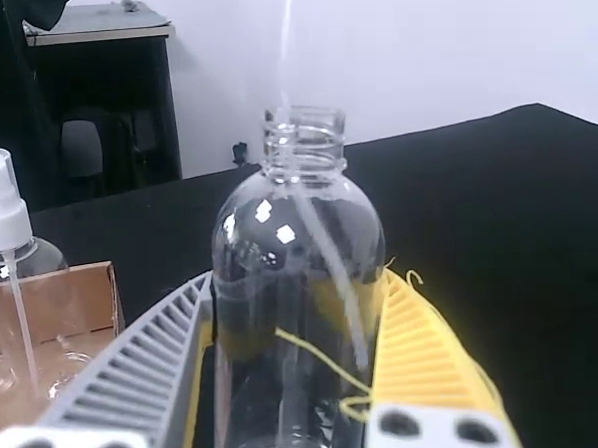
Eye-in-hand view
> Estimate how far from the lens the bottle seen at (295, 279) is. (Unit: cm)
10 cm
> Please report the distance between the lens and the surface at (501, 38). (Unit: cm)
81 cm
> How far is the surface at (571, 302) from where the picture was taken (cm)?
35 cm
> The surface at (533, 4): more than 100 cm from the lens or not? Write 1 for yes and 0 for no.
0
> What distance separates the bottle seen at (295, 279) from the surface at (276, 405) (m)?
0.03 m
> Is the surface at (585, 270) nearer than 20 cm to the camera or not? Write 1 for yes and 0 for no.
0
